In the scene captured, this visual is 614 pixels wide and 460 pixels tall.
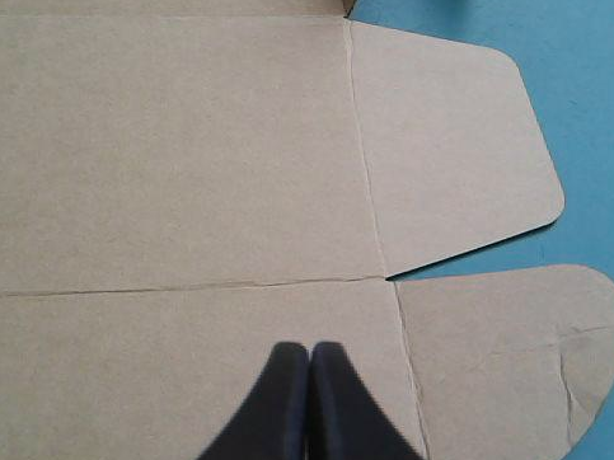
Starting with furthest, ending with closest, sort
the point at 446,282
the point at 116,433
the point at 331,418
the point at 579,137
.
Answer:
the point at 579,137
the point at 446,282
the point at 116,433
the point at 331,418

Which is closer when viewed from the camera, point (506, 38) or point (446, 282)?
point (446, 282)

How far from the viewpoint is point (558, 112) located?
357mm

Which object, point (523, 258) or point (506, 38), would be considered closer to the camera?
point (523, 258)

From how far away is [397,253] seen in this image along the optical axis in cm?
29.2

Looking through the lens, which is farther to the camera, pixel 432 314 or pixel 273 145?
pixel 273 145

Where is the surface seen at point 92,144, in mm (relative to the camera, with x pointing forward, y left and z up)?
(321, 110, 44)

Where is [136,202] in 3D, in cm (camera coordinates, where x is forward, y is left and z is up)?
(30.0, 8.2, 1.3)

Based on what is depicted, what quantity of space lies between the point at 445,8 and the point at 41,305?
1.006ft

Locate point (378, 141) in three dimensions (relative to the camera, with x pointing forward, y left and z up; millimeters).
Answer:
(335, -38, 47)

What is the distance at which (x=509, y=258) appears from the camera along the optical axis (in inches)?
11.55

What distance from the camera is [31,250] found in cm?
28.1

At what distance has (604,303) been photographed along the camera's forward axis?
282mm

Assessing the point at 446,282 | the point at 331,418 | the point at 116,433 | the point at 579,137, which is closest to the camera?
the point at 331,418

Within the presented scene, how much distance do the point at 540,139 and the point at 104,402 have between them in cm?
25.6

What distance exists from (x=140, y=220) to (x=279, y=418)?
22.0 centimetres

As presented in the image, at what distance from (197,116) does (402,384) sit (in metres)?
0.178

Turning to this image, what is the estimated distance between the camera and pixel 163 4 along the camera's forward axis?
39.5cm

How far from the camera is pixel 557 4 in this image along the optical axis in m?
0.422

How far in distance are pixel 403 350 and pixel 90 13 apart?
0.920ft

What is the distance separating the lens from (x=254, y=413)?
9.1 centimetres

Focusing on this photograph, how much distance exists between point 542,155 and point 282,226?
147 millimetres

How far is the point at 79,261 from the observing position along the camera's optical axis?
0.279 meters
